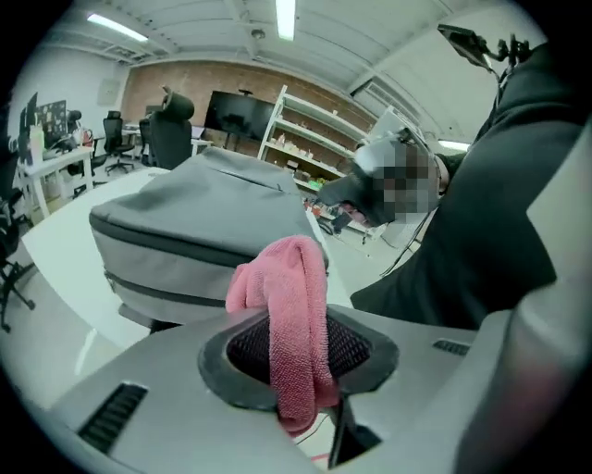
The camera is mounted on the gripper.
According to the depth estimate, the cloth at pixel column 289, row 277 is 83 mm from the camera.
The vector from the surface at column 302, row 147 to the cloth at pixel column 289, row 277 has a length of 2917 mm.
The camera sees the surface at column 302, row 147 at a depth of 2419 mm.
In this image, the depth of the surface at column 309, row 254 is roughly 92 mm.
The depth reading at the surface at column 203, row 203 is 162 mm.
